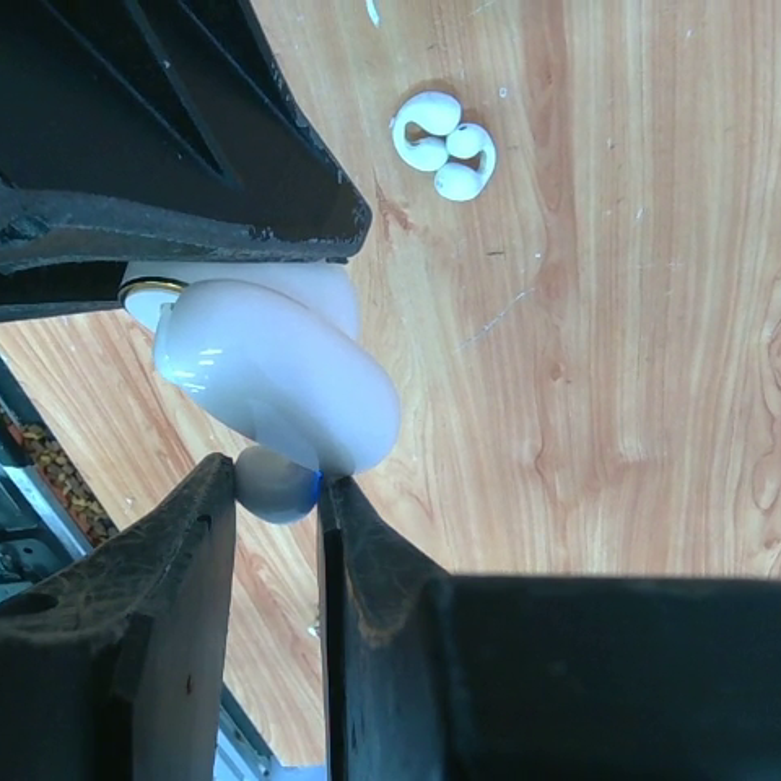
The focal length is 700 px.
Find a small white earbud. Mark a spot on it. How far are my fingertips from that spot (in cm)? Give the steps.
Where the fingertips would meet: at (275, 471), depth ≈ 14.9 cm
Small white earbud: at (433, 109), depth ≈ 24.6 cm
Ahead = object depth − fingertip depth = 24.6 − 14.9 = 9.7 cm
Right of the fingertips ≈ 5.2 cm
Down from the fingertips ≈ -11.6 cm
Straight-line distance = √(ahead² + right² + down²) = √(9.7² + 5.2² + (-11.6)²) = 16.0 cm
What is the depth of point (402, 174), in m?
0.272
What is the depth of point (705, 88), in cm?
24.3
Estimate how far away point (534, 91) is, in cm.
24.8
